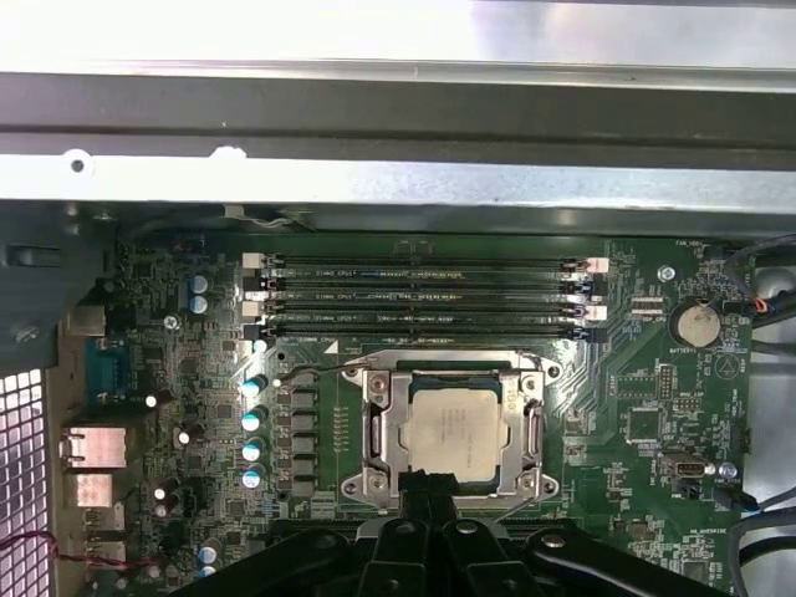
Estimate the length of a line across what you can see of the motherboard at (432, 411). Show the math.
Real size ≈ 30.6 cm
Edge pixels: (83, 415), (745, 409)
Size in pixels = √((745 - 83)² + (415 - 409)²) = 662 px
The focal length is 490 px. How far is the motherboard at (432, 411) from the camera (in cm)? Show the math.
Depth = focal length × real size / size in pixels = 490 × 30.6 / 662 = 22.6 cm
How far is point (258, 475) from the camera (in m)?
0.223
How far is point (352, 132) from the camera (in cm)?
7.6
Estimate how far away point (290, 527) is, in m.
0.232
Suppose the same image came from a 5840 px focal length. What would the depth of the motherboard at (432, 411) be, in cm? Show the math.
Depth = focal length × real size / size in pixels = 5840 × 30.6 / 662 = 269.9 cm
